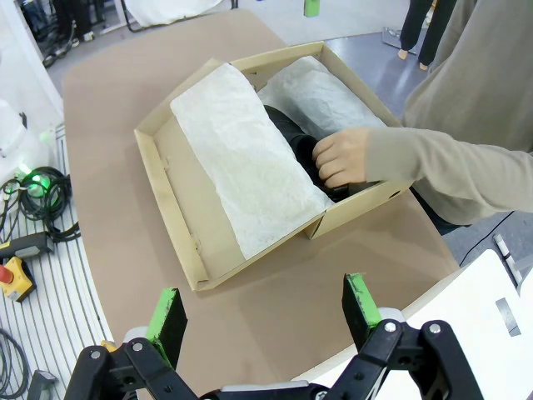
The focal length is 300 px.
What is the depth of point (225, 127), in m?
0.48
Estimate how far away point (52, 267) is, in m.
0.58
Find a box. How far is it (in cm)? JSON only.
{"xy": [201, 232], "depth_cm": 49.0}
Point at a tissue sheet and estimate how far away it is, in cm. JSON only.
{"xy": [267, 193], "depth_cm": 42.8}
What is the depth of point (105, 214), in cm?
50.2
